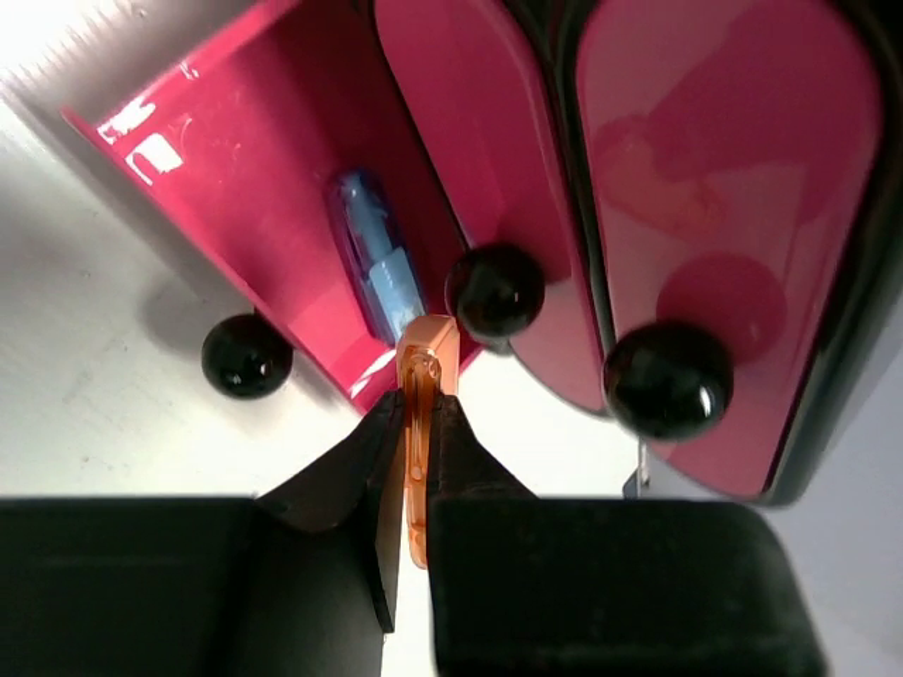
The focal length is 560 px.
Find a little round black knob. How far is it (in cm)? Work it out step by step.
Position in the image: (669, 370)
Edges: (604, 381), (731, 381)
Span in the image = 731 - 604 = 127 px
Physical span ≈ 2.9 cm
Depth = focal length × physical span / span in the image = 560 × 2.9 / 127 = 12.8 cm
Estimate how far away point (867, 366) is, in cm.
11.4
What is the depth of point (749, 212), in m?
0.098
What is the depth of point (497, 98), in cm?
12.3
